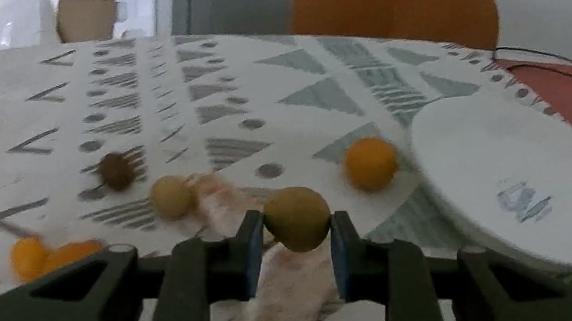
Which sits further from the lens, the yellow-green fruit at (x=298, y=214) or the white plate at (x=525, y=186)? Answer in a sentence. When the white plate at (x=525, y=186) and the yellow-green fruit at (x=298, y=214) are compared by camera distance, the farther is the white plate.
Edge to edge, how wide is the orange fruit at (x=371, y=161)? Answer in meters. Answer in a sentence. A gripper closing on the orange fruit at (x=371, y=161) needs an opening of about 0.038 meters.
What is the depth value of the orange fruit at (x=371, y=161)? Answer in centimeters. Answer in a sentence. Measured from the camera, the orange fruit at (x=371, y=161) is 29.1 centimeters away.
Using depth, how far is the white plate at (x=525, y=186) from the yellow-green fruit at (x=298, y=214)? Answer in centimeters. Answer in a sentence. The distance of the white plate at (x=525, y=186) from the yellow-green fruit at (x=298, y=214) is about 26.3 centimeters.
